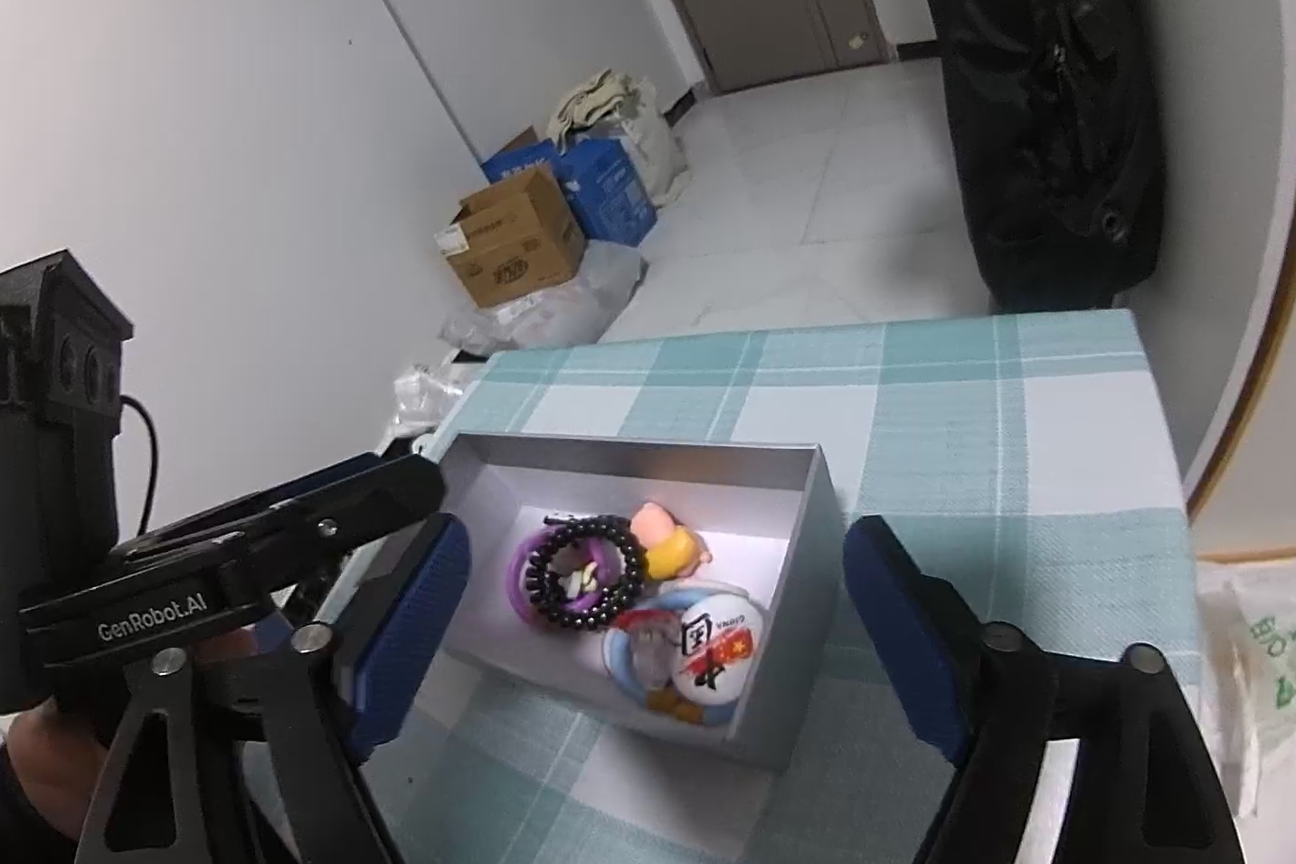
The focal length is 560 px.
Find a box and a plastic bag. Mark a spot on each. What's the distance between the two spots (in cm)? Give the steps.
Box: pixel (512, 241), depth ≈ 113.2 cm
Plastic bag: pixel (578, 310), depth ≈ 114.7 cm
Offset in the image plane ≈ 20.7 cm
Depth offset = 114.7 − 113.2 = 1.5 cm
Straight-line distance = √(offset in the image plane² + depth offset²) = √(20.7² + 1.5²) = 20.8 cm
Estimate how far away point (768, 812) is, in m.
0.14
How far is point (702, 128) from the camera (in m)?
2.06
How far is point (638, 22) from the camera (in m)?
2.01
